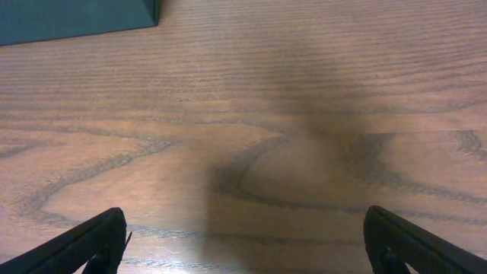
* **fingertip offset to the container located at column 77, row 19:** 14 centimetres left, then 7 centimetres up, then 15 centimetres forward
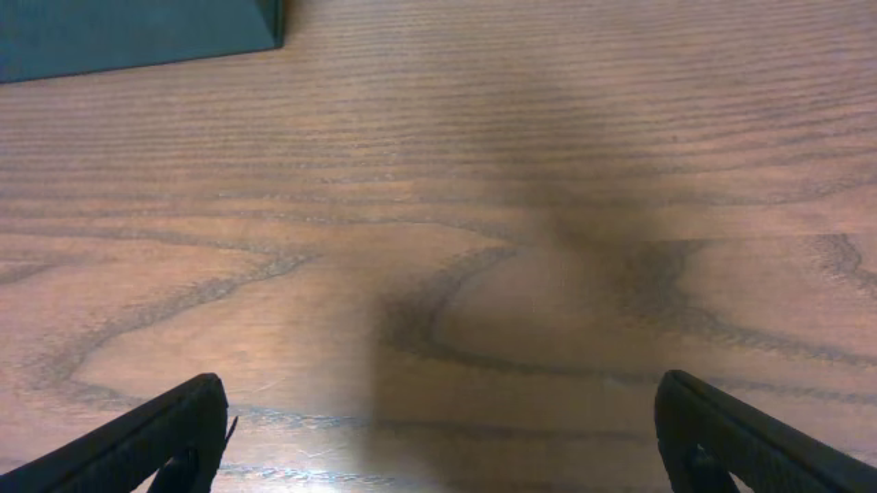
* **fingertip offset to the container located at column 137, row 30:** 14 centimetres left, then 8 centimetres up, then 15 centimetres forward
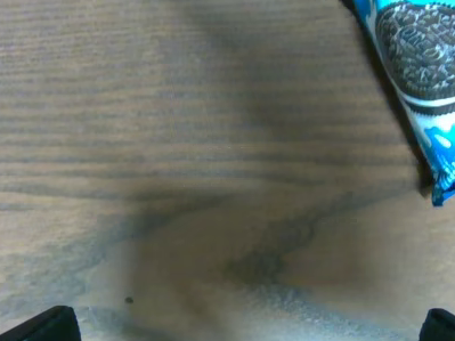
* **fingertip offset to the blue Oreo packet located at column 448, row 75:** 7 centimetres right, then 5 centimetres up, then 6 centimetres forward
